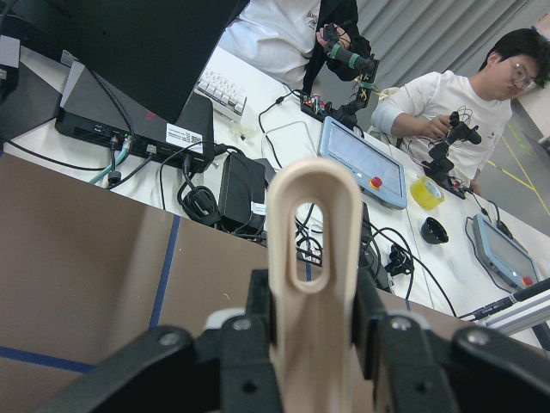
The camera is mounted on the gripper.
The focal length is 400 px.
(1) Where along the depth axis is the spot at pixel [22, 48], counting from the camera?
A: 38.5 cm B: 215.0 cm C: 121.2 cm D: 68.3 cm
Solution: D
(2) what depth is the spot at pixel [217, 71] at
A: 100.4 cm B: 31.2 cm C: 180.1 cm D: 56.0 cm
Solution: A
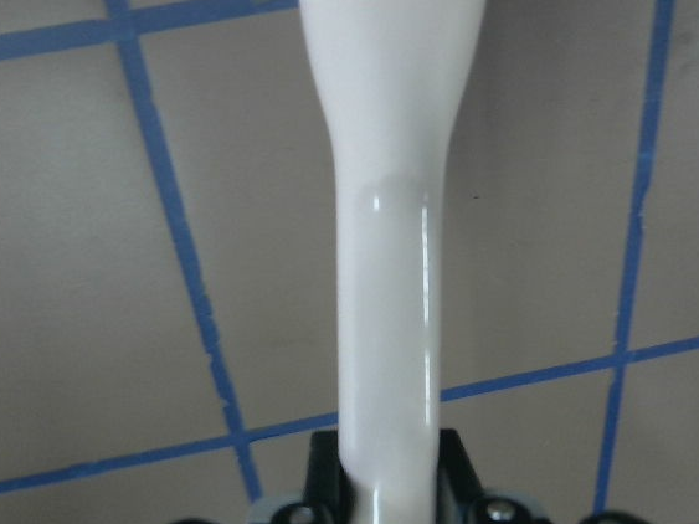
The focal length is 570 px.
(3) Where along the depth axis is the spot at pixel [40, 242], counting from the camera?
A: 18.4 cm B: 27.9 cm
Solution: B
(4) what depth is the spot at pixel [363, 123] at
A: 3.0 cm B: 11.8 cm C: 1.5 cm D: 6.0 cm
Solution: B
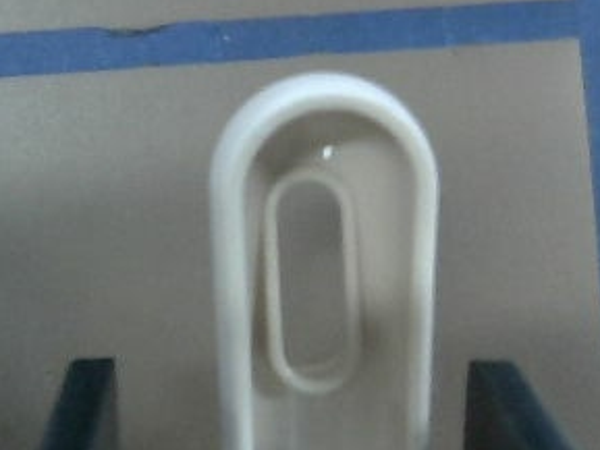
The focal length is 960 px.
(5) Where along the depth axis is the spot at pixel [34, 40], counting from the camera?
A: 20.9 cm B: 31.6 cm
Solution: A
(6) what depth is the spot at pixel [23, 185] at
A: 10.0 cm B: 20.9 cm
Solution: B
